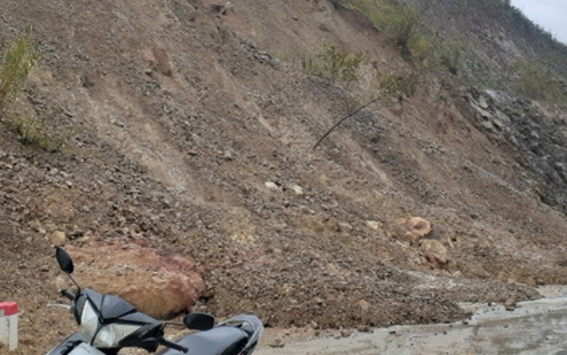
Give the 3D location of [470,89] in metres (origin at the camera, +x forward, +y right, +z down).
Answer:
(37.58, 9.44, -4.46)

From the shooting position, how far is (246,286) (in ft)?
34.0

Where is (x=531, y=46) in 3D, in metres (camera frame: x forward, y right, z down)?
(52.77, 17.63, -9.30)

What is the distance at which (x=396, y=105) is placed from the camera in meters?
31.2

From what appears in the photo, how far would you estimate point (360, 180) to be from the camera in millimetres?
19607

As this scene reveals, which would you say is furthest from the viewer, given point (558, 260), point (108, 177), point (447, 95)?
point (447, 95)

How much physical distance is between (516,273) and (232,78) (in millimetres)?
9873

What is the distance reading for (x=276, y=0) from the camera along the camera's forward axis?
32585 millimetres

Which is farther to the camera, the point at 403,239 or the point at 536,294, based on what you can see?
the point at 403,239

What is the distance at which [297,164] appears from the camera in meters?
18.8

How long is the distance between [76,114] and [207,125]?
4.11 meters

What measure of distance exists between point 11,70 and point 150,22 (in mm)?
9469

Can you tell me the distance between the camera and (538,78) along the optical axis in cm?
4533

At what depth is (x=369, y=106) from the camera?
26893 mm

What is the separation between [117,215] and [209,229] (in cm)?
162

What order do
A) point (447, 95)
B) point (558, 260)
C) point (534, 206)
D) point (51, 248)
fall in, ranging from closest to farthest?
point (51, 248), point (558, 260), point (534, 206), point (447, 95)

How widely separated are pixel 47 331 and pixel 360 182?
12.5m

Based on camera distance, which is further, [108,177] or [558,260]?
[558,260]

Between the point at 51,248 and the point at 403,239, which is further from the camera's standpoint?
the point at 403,239

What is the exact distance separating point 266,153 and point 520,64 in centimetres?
3392

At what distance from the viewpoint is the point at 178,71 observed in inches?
772

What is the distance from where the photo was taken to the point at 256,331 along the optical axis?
4.80 m

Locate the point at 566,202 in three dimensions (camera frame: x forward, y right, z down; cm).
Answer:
(3680, 1409, 127)
